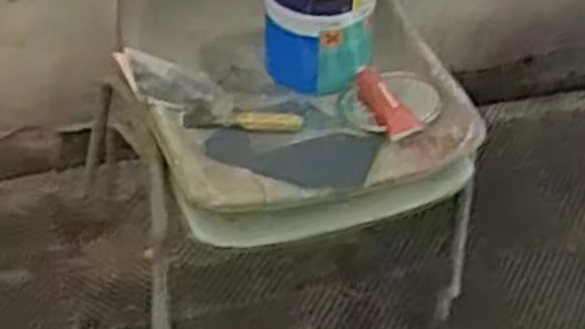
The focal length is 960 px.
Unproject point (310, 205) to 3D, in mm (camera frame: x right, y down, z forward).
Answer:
(24, 53, 1267)

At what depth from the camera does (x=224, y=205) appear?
1.238 meters

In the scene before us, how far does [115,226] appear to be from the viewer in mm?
1835

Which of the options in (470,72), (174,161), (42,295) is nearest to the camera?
(174,161)

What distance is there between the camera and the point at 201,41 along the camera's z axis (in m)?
1.524

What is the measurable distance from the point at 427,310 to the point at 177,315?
0.458 m

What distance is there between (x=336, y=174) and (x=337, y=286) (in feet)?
1.730

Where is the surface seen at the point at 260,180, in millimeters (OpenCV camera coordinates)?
(-42, 21, 1239)

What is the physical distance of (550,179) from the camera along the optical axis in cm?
201.9

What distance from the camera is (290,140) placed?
1.335 metres

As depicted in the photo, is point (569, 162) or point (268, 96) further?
point (569, 162)

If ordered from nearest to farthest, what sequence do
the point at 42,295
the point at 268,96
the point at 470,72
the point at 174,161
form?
1. the point at 174,161
2. the point at 268,96
3. the point at 42,295
4. the point at 470,72

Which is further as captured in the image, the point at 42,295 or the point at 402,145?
the point at 42,295

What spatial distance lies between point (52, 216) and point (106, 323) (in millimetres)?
273

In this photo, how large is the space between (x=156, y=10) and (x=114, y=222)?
1.741ft

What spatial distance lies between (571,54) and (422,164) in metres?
1.190

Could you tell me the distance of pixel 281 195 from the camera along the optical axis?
1.252 m

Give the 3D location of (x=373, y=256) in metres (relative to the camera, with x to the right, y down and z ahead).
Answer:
(0.151, 0.172, 1.791)

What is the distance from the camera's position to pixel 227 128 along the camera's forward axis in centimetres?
131.8

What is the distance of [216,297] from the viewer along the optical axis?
174.9cm

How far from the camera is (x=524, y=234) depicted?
75.48 inches

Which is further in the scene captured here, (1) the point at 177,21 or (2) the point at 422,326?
(2) the point at 422,326

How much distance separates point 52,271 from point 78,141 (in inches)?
12.99
